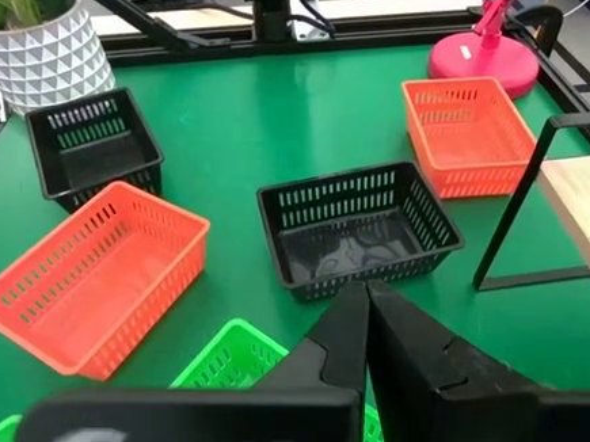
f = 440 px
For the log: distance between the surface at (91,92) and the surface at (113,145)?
About 8.2 cm apart.
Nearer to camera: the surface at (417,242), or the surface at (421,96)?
The surface at (417,242) is nearer.
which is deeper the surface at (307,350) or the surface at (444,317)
The surface at (444,317) is the farther one.
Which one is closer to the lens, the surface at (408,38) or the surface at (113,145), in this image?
Closer: the surface at (113,145)
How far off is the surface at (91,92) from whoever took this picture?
I'd say 55.2 cm.
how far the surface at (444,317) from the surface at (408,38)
45.9 cm or so.
